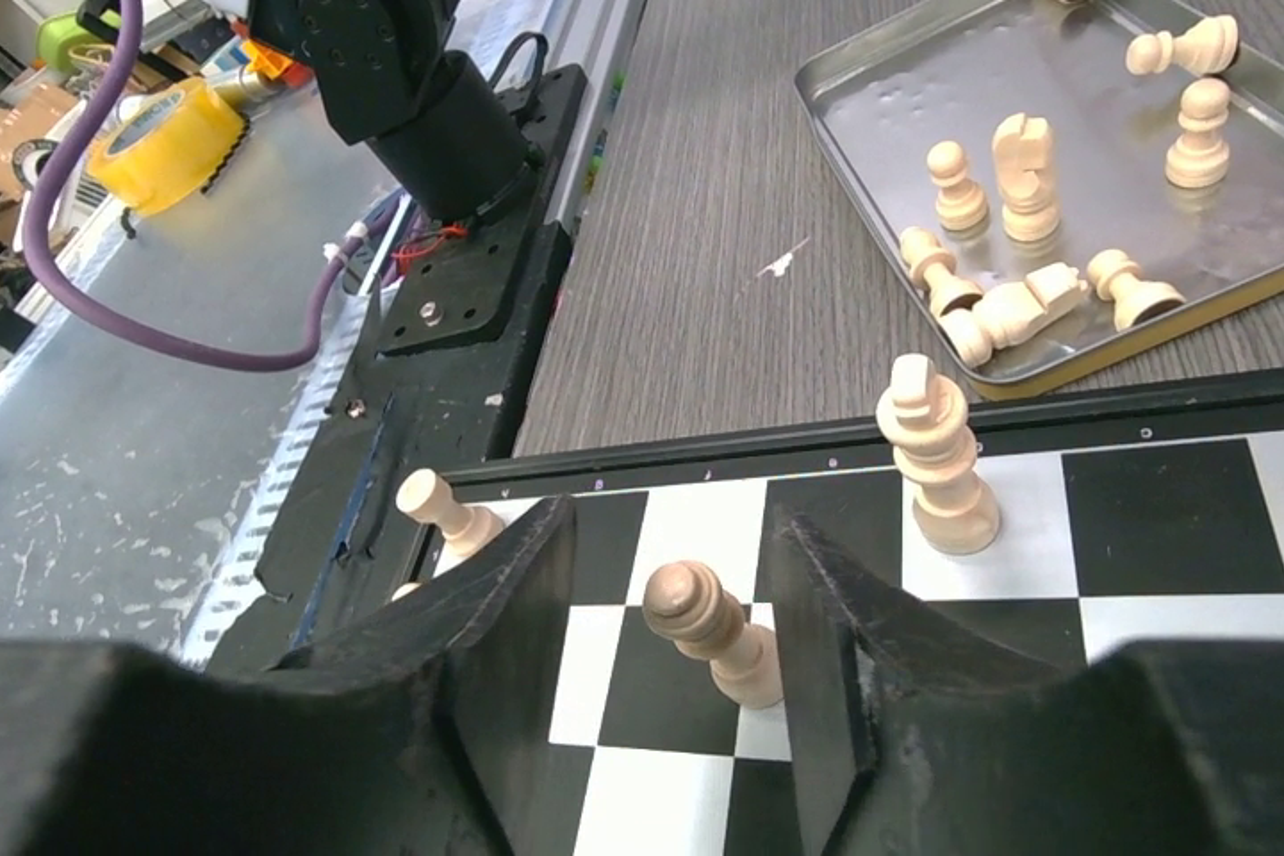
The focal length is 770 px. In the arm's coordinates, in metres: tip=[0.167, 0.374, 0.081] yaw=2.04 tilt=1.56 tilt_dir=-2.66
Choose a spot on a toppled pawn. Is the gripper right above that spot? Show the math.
Toppled pawn: pixel (691, 610)
Going straight down, the gripper lands at: (770, 649)
Gap right in the picture ~ 0.003 m
Gap up in the picture ~ -0.017 m (as if seen from straight overhead; perspective puts the point's pixel above the landing spot)
Picture right, in the arm's axes = (cos(yaw), sin(yaw)) = (cos(2.04), sin(2.04)) = (-0.452, 0.892)
Picture up, in the arm's axes = (-sin(yaw), cos(yaw)) = (-0.892, -0.452)
Move = gap right * picture right + gap up * picture up = 0.003 * (-0.452, 0.892) + (-0.017) * (-0.892, -0.452) = (0.014, 0.010) m
Goal = tip + move = (0.167, 0.374) + (0.014, 0.010) = (0.181, 0.384) m
Length of the move = sqrt(0.014**2 + 0.010**2) = 0.017 m
Lined up (within 0.02 m)? 0.017 < 0.02, so yes
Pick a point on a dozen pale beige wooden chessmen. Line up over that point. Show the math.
Dozen pale beige wooden chessmen: pixel (921, 405)
Going straight down, the gripper lands at: (770, 649)
Gap right in the picture ~ 0.051 m
Gap up in the picture ~ 0.009 m
Picture right, in the arm's axes = (cos(yaw), sin(yaw)) = (cos(2.04), sin(2.04)) = (-0.452, 0.892)
Picture up, in the arm's axes = (-sin(yaw), cos(yaw)) = (-0.892, -0.452)
Move = gap right * picture right + gap up * picture up = 0.051 * (-0.452, 0.892) + 0.009 * (-0.892, -0.452) = (-0.031, 0.041) m
Goal = tip + move = (0.167, 0.374) + (-0.031, 0.041) = (0.136, 0.415) m
Length of the move = sqrt((-0.031)**2 + 0.041**2) = 0.051 m
Lined up before moving (within 0.02 m)? 0.051 >= 0.02, so no
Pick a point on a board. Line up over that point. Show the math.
Board: pixel (1215, 518)
Going straight down, the gripper lands at: (770, 649)
Gap right in the picture ~ 0.100 m
Gap up in the picture ~ 0.003 m
Picture right, in the arm's axes = (cos(yaw), sin(yaw)) = (cos(2.04), sin(2.04)) = (-0.452, 0.892)
Picture up, in the arm's axes = (-sin(yaw), cos(yaw)) = (-0.892, -0.452)
Move = gap right * picture right + gap up * picture up = 0.100 * (-0.452, 0.892) + 0.003 * (-0.892, -0.452) = (-0.048, 0.088) m
Goal = tip + move = (0.167, 0.374) + (-0.048, 0.088) = (0.119, 0.462) m
Length of the move = sqrt((-0.048)**2 + 0.088**2) = 0.100 m
Lined up before moving (within 0.02 m)? 0.100 >= 0.02, so no
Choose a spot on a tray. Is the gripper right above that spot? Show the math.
Tray: pixel (963, 63)
Going straight down, the gripper lands at: (770, 649)
Gap right in the picture ~ 0.097 m
Gap up in the picture ~ 0.223 m
Picture right, in the arm's axes = (cos(yaw), sin(yaw)) = (cos(2.04), sin(2.04)) = (-0.452, 0.892)
Picture up, in the arm's axes = (-sin(yaw), cos(yaw)) = (-0.892, -0.452)
Move = gap right * picture right + gap up * picture up = 0.097 * (-0.452, 0.892) + 0.223 * (-0.892, -0.452) = (-0.243, -0.014) m
Goal = tip + move = (0.167, 0.374) + (-0.243, -0.014) = (-0.076, 0.360) m
Length of the move = sqrt((-0.243)**2 + (-0.014)**2) = 0.243 m
Lined up (within 0.02 m)? 0.243 >= 0.02, so no
